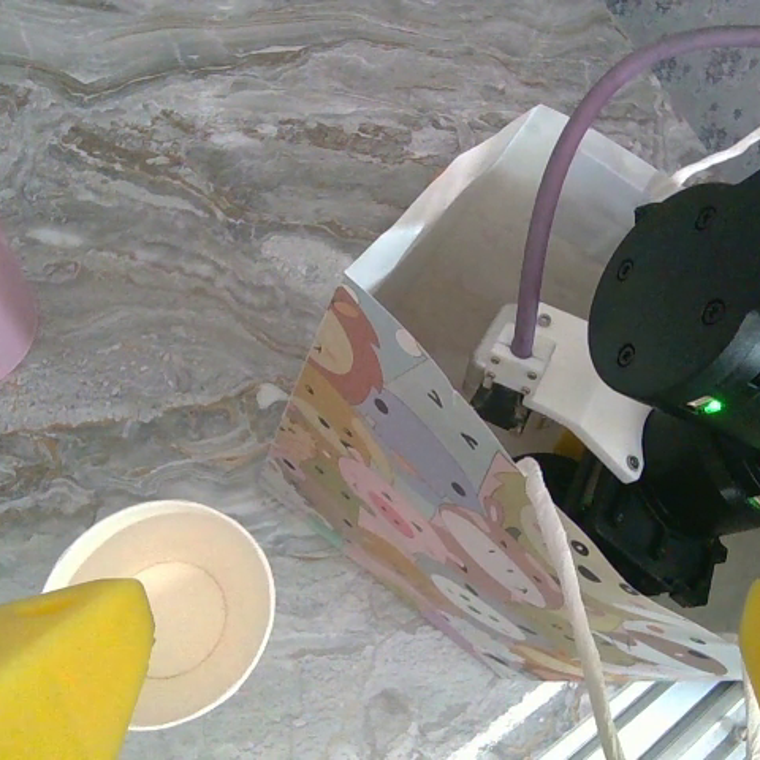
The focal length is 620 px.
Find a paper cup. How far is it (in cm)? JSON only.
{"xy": [201, 569], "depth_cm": 35.2}
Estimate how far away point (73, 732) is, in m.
0.08
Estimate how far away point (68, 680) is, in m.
0.07
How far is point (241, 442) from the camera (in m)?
0.41
